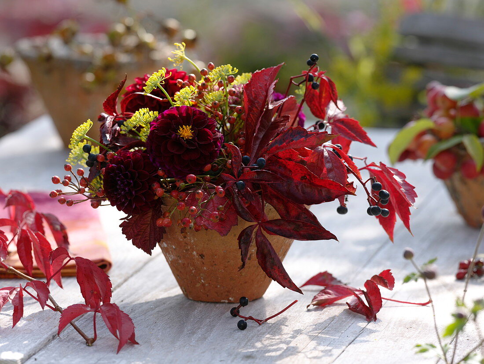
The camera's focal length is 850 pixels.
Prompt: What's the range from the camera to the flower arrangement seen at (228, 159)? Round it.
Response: ~86 cm

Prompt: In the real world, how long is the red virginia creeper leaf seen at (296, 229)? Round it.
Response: ~8 cm

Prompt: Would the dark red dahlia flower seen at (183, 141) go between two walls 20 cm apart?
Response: Yes

